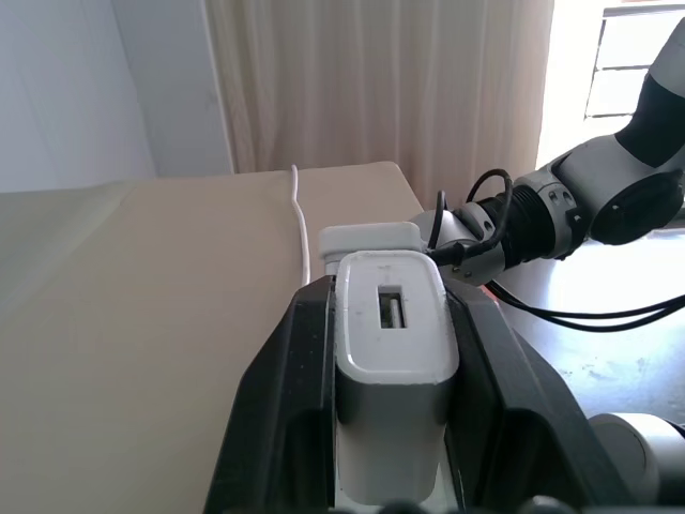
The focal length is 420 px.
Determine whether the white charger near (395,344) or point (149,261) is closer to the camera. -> the white charger near (395,344)
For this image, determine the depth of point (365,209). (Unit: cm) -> ~53.3 cm
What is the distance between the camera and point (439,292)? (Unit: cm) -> ~8.3 cm
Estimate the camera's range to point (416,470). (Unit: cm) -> ~8.4 cm
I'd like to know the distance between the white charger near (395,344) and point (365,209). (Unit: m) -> ~0.467 m
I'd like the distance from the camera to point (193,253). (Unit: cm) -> ~45.0 cm
